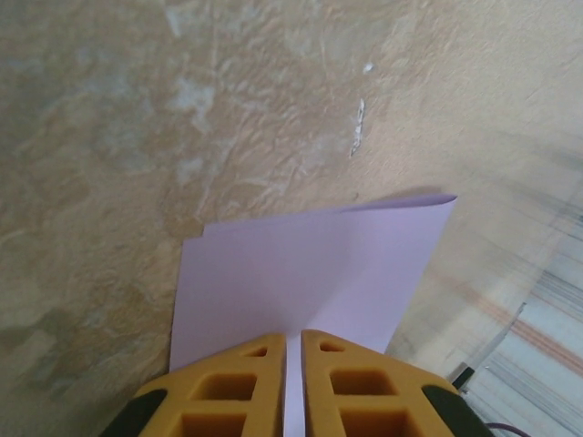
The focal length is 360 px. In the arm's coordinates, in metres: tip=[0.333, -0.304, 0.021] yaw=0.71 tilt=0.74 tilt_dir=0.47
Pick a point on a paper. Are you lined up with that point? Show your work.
Paper: at (337, 272)
Going straight down, the gripper lands at: (283, 338)
Error right in the picture ≈ 0.016 m
Error up in the picture ≈ 0.015 m
Picture right, in the arm's axes = (cos(yaw), sin(yaw)) = (cos(0.71), sin(0.71)) = (0.758, 0.652)
Picture up, in the arm's axes = (-sin(yaw), cos(yaw)) = (-0.652, 0.758)
Move = error right · picture right + error up · picture up = 0.016 · (0.758, 0.652) + 0.015 · (-0.652, 0.758) = (0.002, 0.022) m
New position = tip + move = (0.333, -0.304) + (0.002, 0.022) = (0.335, -0.282) m
Length of the move = √(0.002² + 0.022²) = 0.022 m
Lined up (within 0.02 m)? 0.022 ≥ 0.02, so no
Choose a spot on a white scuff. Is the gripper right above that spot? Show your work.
White scuff: at (357, 143)
Going straight down, the gripper lands at: (283, 338)
Error right in the picture ≈ 0.019 m
Error up in the picture ≈ 0.051 m
Picture right, in the arm's axes = (cos(yaw), sin(yaw)) = (cos(0.71), sin(0.71)) = (0.758, 0.652)
Picture up, in the arm's axes = (-sin(yaw), cos(yaw)) = (-0.652, 0.758)
Move = error right · picture right + error up · picture up = 0.019 · (0.758, 0.652) + 0.051 · (-0.652, 0.758) = (-0.019, 0.051) m
New position = tip + move = (0.333, -0.304) + (-0.019, 0.051) = (0.314, -0.253) m
Length of the move = √((-0.019)² + 0.051²) = 0.054 m
Lined up (within 0.02 m)? 0.054 ≥ 0.02, so no
